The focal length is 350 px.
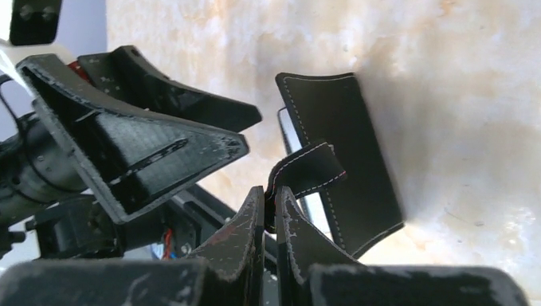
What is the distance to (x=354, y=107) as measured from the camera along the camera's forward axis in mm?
222

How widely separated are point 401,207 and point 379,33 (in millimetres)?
113

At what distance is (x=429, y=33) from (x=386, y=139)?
0.226ft

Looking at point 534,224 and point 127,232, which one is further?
point 127,232

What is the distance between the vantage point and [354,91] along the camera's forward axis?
228 mm

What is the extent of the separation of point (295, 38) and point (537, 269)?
0.214 m

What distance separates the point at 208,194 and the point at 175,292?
388 mm

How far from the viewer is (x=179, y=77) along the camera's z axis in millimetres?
425

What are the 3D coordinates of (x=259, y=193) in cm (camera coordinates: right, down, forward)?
(-0.4, 1.5, 13.2)

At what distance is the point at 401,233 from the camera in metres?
0.223

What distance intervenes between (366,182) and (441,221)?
0.162 ft

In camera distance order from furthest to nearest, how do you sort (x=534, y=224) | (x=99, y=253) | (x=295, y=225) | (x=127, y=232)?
(x=127, y=232), (x=99, y=253), (x=534, y=224), (x=295, y=225)

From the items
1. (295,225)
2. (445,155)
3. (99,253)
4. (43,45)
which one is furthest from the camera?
(99,253)

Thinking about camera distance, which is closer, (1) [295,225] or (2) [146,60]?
(1) [295,225]

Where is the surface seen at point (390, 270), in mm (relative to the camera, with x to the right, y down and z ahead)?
(11, 11, 33)

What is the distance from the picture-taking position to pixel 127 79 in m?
0.260

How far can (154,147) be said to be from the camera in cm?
19.4

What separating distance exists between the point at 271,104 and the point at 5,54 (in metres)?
0.186

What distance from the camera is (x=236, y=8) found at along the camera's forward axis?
1.060 ft

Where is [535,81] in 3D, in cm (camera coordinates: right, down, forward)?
(12.7, -3.4, 15.8)

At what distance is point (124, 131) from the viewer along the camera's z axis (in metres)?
0.190

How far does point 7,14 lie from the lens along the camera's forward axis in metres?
0.196

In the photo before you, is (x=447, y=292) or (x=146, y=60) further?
(x=146, y=60)
